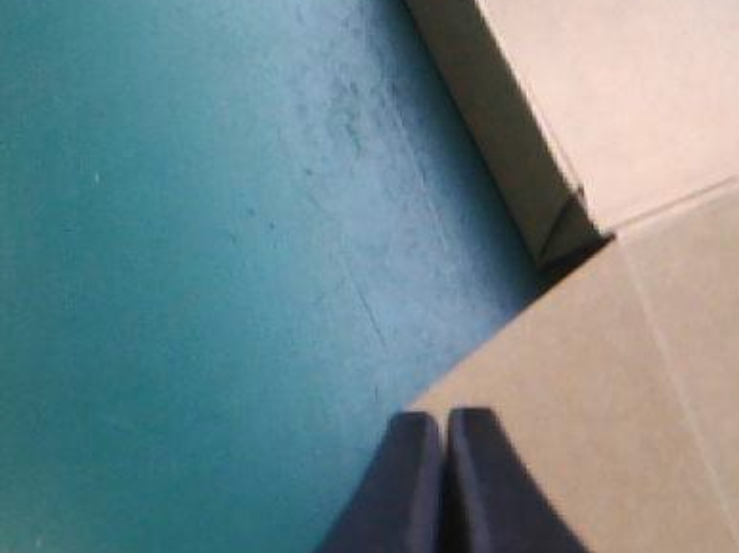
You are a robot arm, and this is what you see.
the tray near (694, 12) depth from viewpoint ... 42 cm
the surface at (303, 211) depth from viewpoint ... 40 cm
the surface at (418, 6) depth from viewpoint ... 40 cm
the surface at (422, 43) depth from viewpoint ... 42 cm
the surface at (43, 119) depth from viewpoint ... 42 cm
